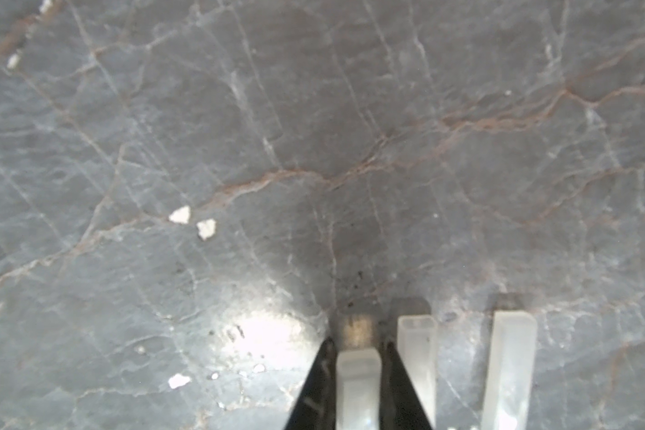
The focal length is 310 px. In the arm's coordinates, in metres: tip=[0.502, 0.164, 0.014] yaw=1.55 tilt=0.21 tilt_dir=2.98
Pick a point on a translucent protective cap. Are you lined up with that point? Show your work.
Translucent protective cap: at (358, 383)
Going straight down, the gripper lands at: (363, 354)
Gap right in the picture ≈ -0.002 m
Gap up in the picture ≈ 0.004 m
Picture right, in the arm's axes = (cos(yaw), sin(yaw)) = (cos(1.55), sin(1.55)) = (0.021, 1.000)
Picture up, in the arm's axes = (-sin(yaw), cos(yaw)) = (-1.000, 0.021)
Move = gap right × picture right + gap up × picture up = -0.002 × (0.021, 1.000) + 0.004 × (-1.000, 0.021) = (-0.004, -0.002) m
Target = tip + move = (0.502, 0.164) + (-0.004, -0.002) = (0.498, 0.162) m
Distance to move = √((-0.004)² + (-0.002)²) = 0.004 m
Lined up (within 0.02 m)? 0.004 < 0.02, so yes
